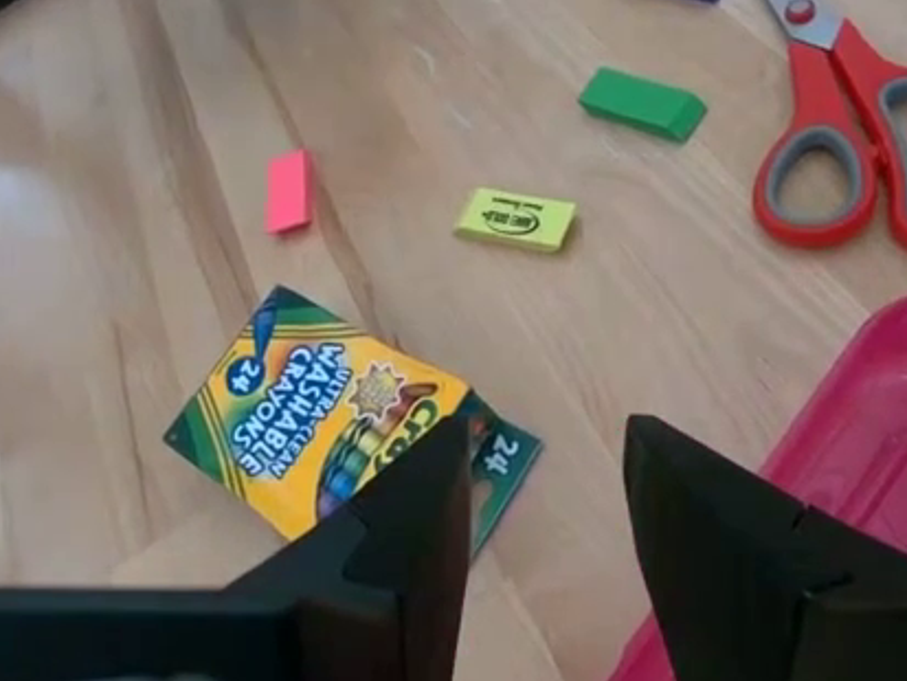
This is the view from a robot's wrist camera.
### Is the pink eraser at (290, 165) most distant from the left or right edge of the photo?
Right

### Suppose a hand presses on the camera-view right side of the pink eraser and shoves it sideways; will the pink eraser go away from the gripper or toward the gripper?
Away from the gripper

